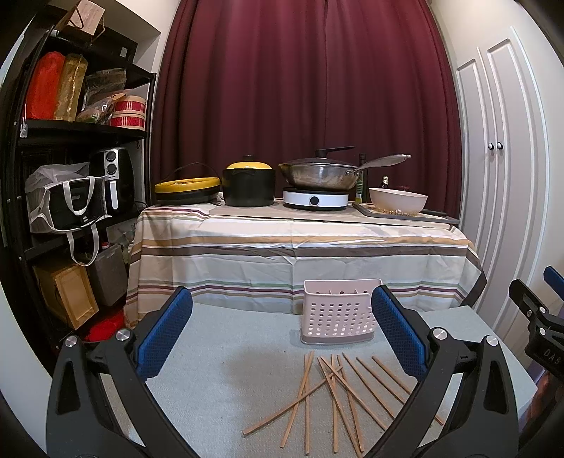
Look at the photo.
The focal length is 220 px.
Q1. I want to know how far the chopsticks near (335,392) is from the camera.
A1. It's about 307 mm away.

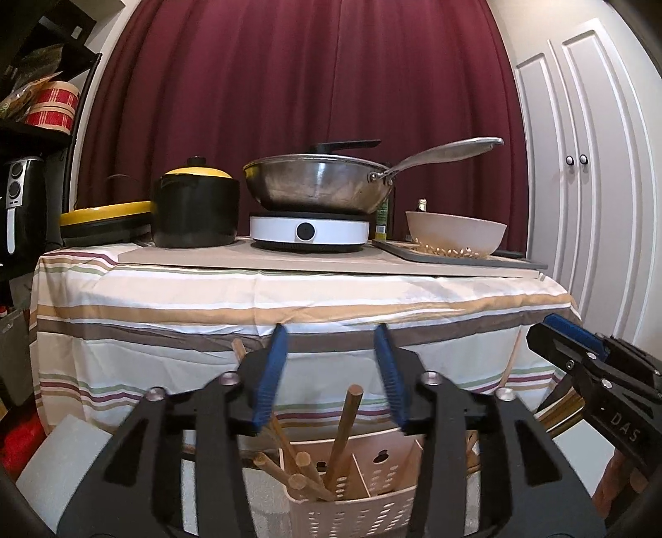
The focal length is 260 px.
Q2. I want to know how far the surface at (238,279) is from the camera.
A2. It's about 353 mm away.

